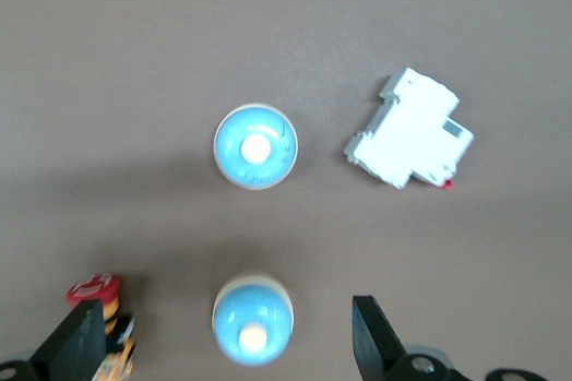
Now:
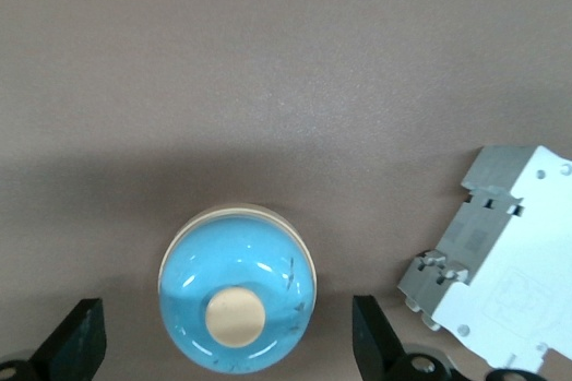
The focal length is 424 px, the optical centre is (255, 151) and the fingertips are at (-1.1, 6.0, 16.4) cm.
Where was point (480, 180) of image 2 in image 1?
[386, 91]
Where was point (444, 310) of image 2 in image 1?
[359, 150]
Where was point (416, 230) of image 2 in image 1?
[354, 120]
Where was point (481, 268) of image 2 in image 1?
[378, 129]
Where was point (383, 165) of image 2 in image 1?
[336, 84]
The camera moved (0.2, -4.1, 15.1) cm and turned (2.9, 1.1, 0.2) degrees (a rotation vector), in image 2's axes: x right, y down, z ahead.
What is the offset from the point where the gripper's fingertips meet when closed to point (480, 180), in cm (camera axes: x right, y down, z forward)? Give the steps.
Match in image 1: (386, 91)
Lens distortion: small
With the camera's turn undone = (386, 91) rotated by (-2.9, -1.1, -0.2) degrees = (376, 113)
Disparity in x = 376 - 480 = -104 px
Pixels from centre = 376 - 255 = 121 px
Depth = (focal length * move right - pixels from centre * move ahead) / disparity = (424 * 0.2 - 121 * 15.1) / (-104) = (84.8 - 1827.1) / (-104) = -1742.3 / (-104) = 16.8 cm
Right of the camera = (x - centre x) * depth / focal length = (480 - 255) * 16.8 / 424 = 8.9 cm
Down from the camera = (y - centre y) * depth / focal length = (180 - 151) * 16.8 / 424 = 1.1 cm
From the fingertips = (right, down, depth) - fingertips = (8.9, 1.1, 16.8) - (-1.1, 6.0, 16.4) = (10.0, -4.9, 0.4) cm
Between the fingers? no
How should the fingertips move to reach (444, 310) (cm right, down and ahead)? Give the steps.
Match in image 1: (359, 150)
Lens distortion: small
With the camera's turn undone = (359, 150) rotated by (-2.9, -1.1, -0.2) degrees = (351, 171)
Disparity in y = 171 - 310 = -139 px
Pixels from centre = 171 - 151 = 20 px
Depth = (focal length * move down - pixels from centre * move ahead) / disparity = (424 * (-4.1) - 20 * 15.1) / (-139) = (-1738.4 - 302) / (-139) = -2040.4 / (-139) = 14.7 cm
Right of the camera = (x - centre x) * depth / focal length = (444 - 255) * 14.7 / 424 = 6.6 cm
Down from the camera = (y - centre y) * depth / focal length = (310 - 151) * 14.7 / 424 = 5.5 cm
From the fingertips = (right, down, depth) - fingertips = (6.6, 5.5, 14.7) - (-1.1, 6.0, 16.4) = (7.7, -0.5, -1.7) cm
Between the fingers? no
